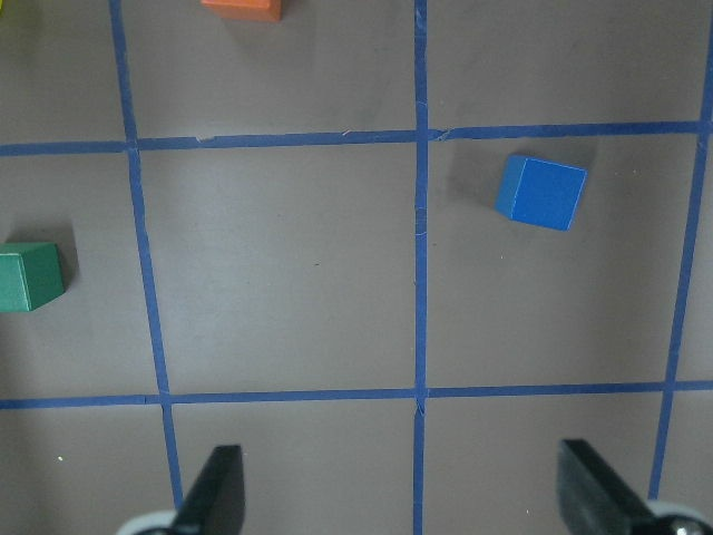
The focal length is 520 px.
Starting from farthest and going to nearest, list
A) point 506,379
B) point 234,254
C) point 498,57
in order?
point 506,379
point 234,254
point 498,57

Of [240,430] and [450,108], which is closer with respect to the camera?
[450,108]

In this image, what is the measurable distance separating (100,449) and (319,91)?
40.6 cm

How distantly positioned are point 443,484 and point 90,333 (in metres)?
0.373

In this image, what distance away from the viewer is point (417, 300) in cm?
47.3

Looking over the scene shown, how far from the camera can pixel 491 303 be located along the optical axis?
18.65 inches

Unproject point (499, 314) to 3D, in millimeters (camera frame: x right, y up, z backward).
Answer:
(129, -43, -476)

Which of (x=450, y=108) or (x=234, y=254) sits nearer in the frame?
(x=450, y=108)

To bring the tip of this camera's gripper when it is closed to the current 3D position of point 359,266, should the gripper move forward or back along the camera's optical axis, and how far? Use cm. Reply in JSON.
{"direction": "forward", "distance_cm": 30.5}

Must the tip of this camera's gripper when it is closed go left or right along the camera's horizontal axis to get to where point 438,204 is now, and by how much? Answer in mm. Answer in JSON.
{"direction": "right", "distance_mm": 57}

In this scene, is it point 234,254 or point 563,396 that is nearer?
point 234,254

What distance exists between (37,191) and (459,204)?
1.206 feet

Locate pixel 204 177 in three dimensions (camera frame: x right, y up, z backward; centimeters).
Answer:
(-13.3, 7.7, -44.6)

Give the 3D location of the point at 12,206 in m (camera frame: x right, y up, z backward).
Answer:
(-0.304, 0.053, -0.453)

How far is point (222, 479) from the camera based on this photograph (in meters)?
0.126

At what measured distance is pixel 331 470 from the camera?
0.520m

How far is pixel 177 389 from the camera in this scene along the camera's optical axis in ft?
1.633

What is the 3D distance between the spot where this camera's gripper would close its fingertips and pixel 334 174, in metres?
0.318

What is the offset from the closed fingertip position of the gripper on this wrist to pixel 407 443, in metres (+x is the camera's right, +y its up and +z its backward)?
(0.036, -0.115, -0.351)

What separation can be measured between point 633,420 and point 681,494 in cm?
10.5

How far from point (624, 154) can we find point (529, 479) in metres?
0.325

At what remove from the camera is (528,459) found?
51.5cm

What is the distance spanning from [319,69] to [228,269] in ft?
0.619

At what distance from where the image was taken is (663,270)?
46.5 cm

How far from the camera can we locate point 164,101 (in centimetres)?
43.0

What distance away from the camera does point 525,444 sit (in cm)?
51.1

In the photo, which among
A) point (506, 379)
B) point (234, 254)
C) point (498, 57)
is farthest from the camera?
point (506, 379)
